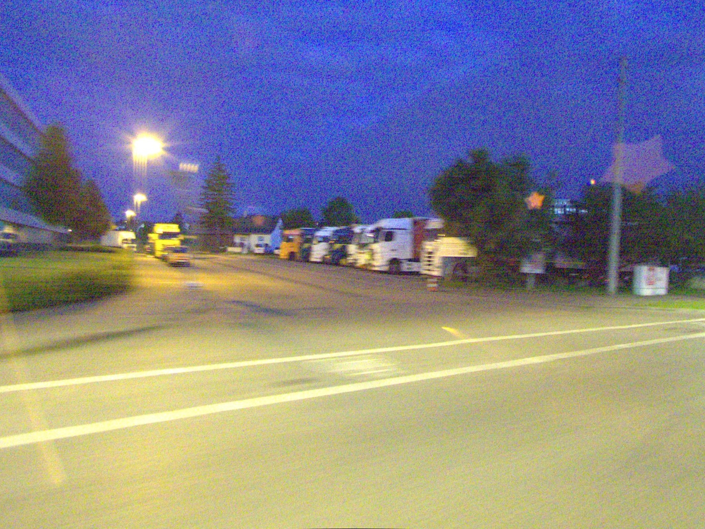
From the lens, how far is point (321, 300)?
14507mm

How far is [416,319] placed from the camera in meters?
11.1

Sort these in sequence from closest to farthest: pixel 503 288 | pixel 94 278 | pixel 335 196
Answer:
pixel 94 278, pixel 503 288, pixel 335 196

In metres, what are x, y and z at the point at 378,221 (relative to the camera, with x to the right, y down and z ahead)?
(1.91, -2.99, 31.41)

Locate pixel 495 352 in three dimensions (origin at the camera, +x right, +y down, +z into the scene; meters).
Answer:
(2.45, 1.45, 7.39)

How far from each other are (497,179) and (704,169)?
1609 cm

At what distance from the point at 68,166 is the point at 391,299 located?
23457 mm

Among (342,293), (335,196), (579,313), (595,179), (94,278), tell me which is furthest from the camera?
(335,196)

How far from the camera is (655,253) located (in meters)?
25.5

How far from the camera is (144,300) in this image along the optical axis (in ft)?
38.9

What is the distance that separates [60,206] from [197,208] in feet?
53.3

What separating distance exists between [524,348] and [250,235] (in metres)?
74.7

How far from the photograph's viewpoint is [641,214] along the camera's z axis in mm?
23317

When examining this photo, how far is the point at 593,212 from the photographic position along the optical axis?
2525 cm

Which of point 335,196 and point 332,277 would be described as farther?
point 335,196

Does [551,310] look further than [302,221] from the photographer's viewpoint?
No

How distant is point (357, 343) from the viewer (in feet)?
26.5

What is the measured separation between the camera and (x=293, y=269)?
33088 mm

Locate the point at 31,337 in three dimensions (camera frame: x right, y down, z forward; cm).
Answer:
(-519, 114, 708)

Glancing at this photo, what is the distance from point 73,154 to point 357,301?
23.3 metres

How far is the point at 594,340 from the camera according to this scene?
8.65 m

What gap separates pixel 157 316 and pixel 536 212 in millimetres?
17734

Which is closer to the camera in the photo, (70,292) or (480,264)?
(70,292)
